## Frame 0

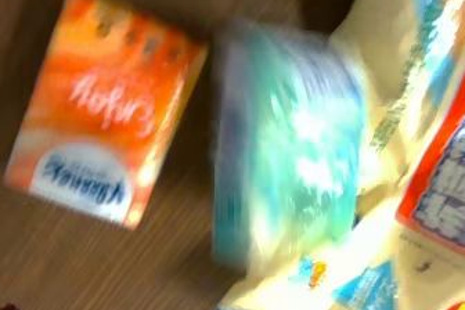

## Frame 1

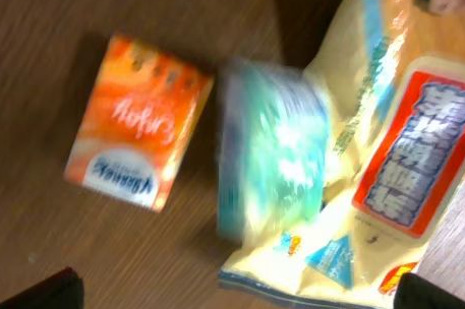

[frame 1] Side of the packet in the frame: left.
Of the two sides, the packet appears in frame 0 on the left.
